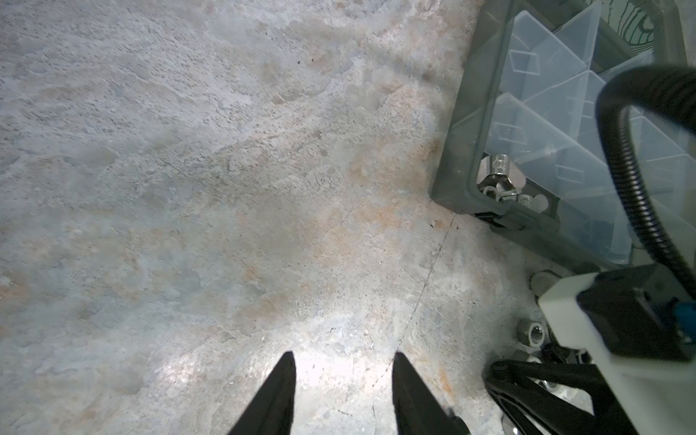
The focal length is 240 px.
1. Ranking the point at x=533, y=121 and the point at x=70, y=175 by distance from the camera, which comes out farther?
point at x=533, y=121
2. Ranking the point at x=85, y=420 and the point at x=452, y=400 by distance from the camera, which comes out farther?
point at x=452, y=400
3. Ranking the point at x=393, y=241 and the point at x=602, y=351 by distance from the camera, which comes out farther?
point at x=393, y=241
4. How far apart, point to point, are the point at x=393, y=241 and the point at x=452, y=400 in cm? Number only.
13.4
